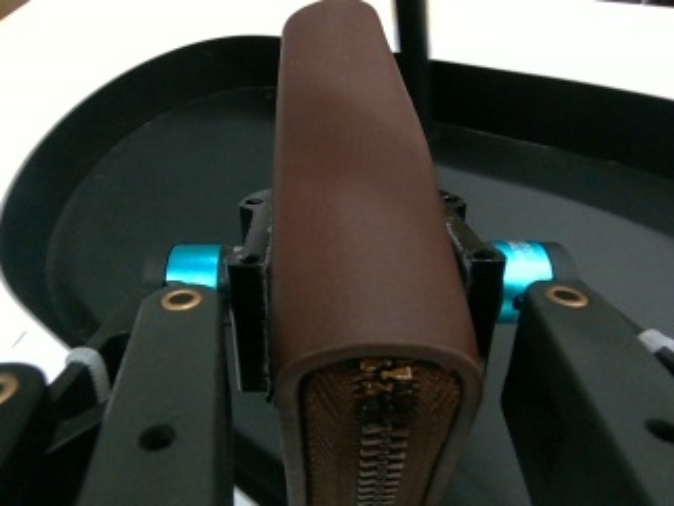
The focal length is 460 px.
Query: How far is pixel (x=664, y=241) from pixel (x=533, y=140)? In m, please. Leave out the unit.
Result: 0.055
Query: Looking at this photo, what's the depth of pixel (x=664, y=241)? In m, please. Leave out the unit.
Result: 0.147
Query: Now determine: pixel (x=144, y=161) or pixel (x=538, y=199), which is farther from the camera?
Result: pixel (x=144, y=161)
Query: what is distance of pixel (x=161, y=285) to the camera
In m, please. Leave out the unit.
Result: 0.082
